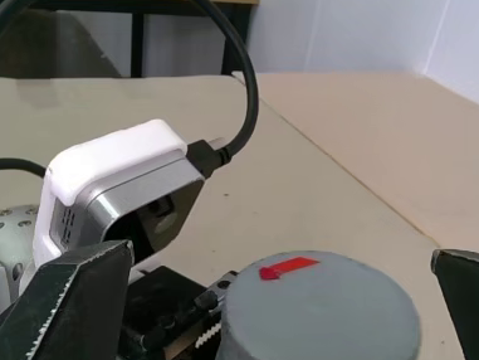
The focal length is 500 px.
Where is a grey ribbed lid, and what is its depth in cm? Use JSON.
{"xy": [322, 337], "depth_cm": 11.6}
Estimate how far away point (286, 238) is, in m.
0.425
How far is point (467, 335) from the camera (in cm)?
9.1
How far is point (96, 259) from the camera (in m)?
0.083
